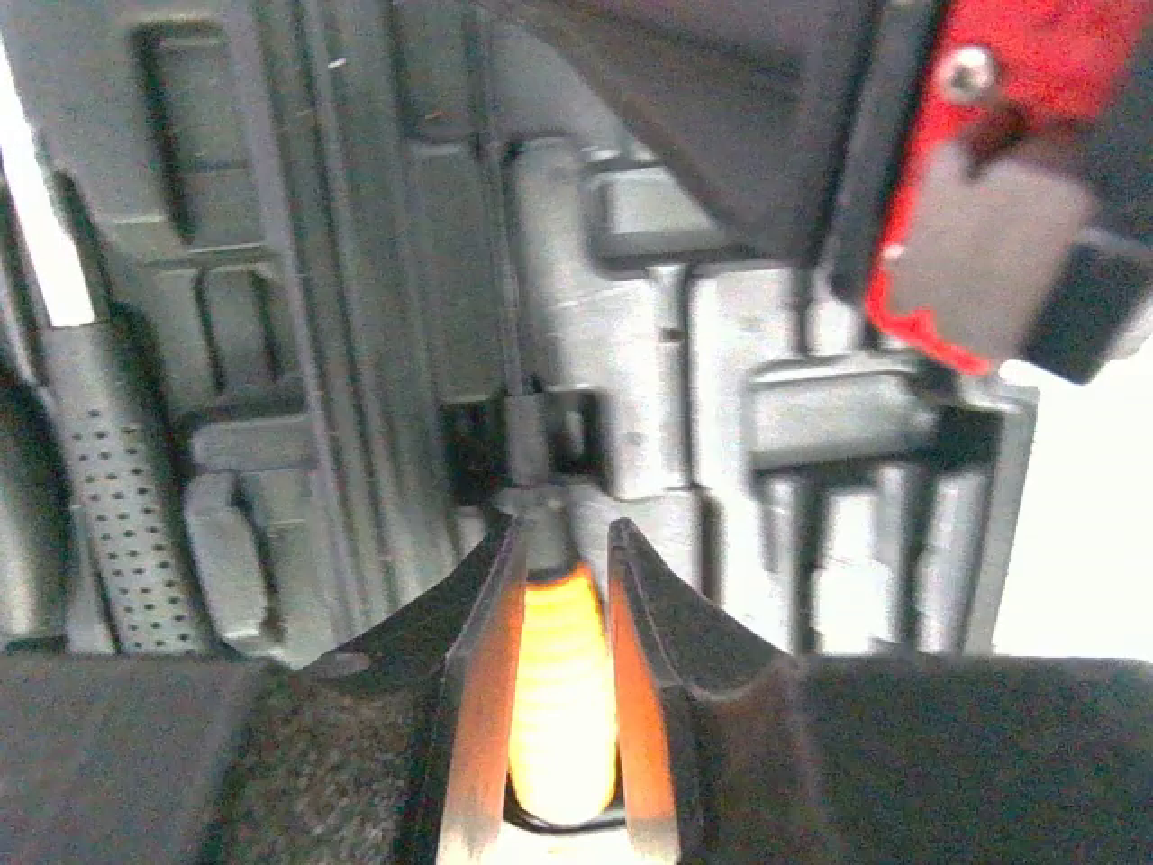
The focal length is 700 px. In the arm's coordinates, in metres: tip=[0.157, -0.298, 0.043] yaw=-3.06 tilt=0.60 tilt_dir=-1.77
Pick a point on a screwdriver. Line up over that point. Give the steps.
Screwdriver: at (105, 404)
Where the gripper would land: (558, 516)
Error right in the image ~ -0.091 m
Error up in the image ~ 0.028 m
Image right, in the arm's axes = (cos(yaw), sin(yaw)) = (cos(-3.06), sin(-3.06)) = (-0.997, -0.082)
Image up, in the arm's axes = (-sin(yaw), cos(yaw)) = (0.082, -0.997)
Move = error right * image right + error up * image up = -0.091 * (-0.997, -0.082) + 0.028 * (0.082, -0.997) = (0.093, -0.020) m
New position = tip + move = (0.157, -0.298) + (0.093, -0.020) = (0.250, -0.318) m
Distance to move = sqrt(0.093**2 + (-0.020)**2) = 0.095 m
Lined up before the move (within 0.02 m)? 0.095 >= 0.02, so no
